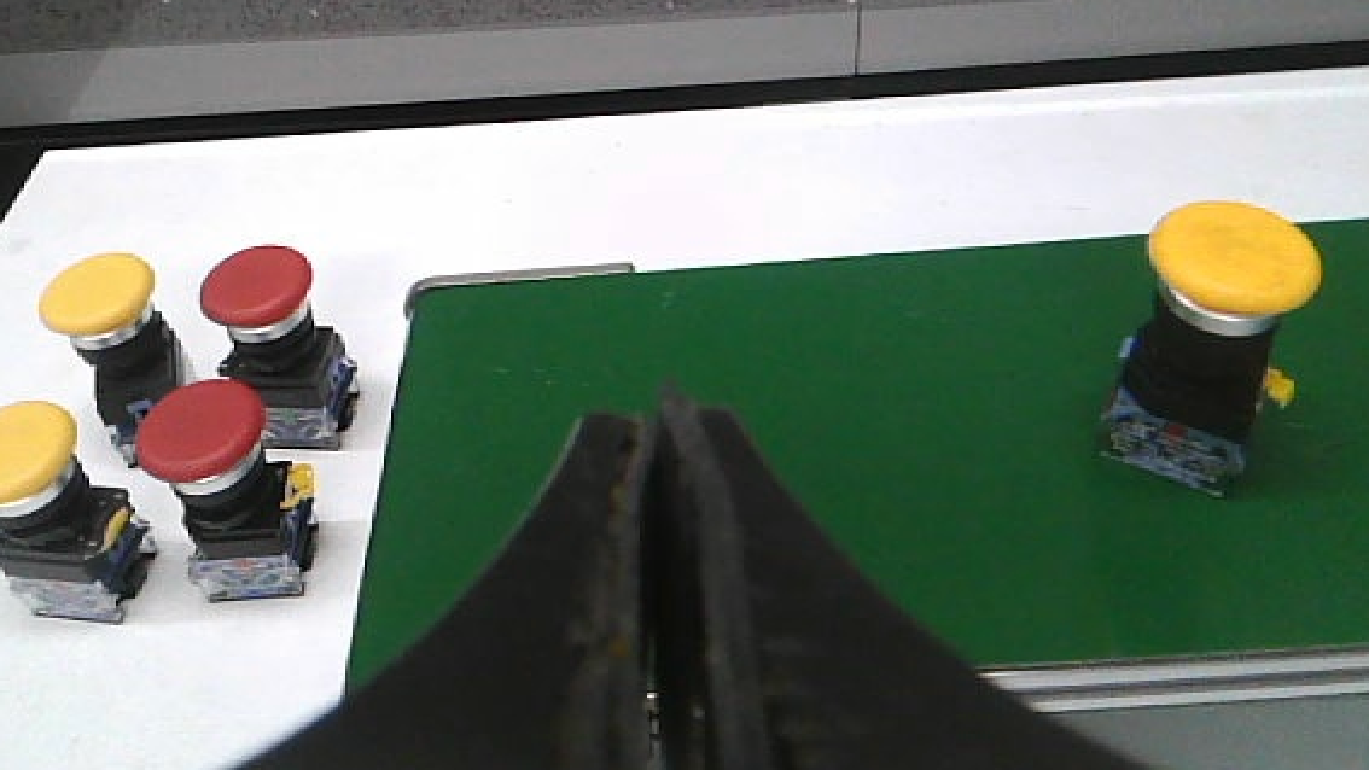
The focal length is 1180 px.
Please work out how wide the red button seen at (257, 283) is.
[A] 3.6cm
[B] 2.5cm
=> [A]
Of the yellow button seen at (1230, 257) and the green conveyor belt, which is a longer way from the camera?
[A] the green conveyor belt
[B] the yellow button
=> [A]
